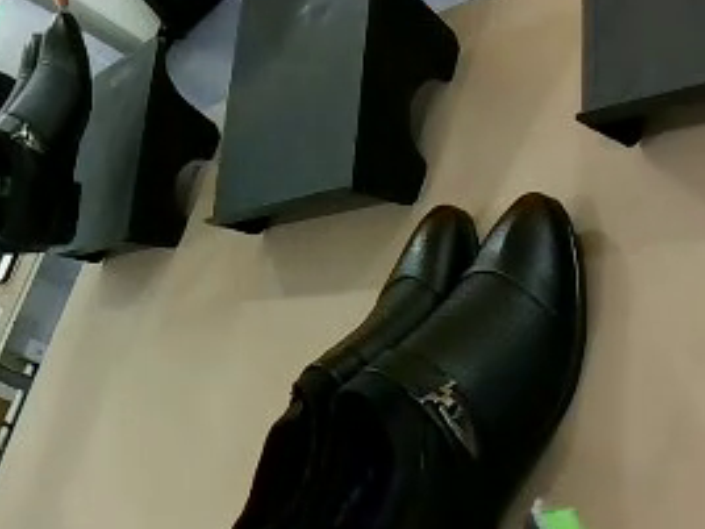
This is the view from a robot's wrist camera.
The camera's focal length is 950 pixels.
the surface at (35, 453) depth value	1.104 m
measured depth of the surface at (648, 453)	0.465 m
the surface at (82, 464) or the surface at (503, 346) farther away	The surface at (82, 464)
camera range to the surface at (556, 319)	0.523 m
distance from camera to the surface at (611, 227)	0.556 m
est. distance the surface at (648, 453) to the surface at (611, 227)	0.148 m
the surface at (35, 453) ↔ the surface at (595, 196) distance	0.800 m
